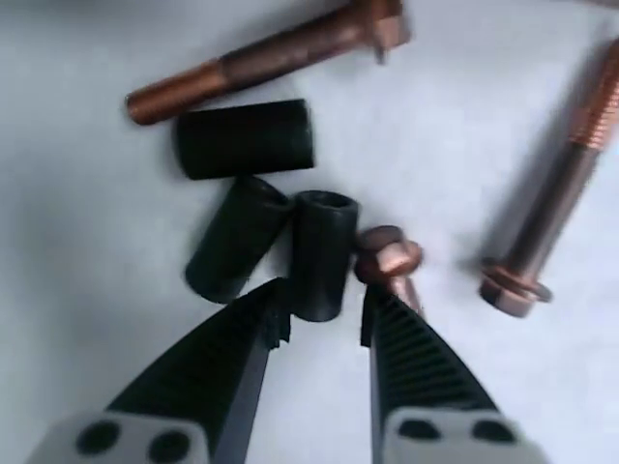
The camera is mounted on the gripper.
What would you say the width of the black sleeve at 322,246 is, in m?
That'd be about 0.019 m.
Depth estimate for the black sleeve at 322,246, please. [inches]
Depth: 5.2 in.
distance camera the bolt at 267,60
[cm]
The depth is 11.7 cm.
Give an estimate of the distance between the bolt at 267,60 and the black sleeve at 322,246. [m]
Looks like 0.054 m.
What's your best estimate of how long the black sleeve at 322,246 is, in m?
That's around 0.041 m.
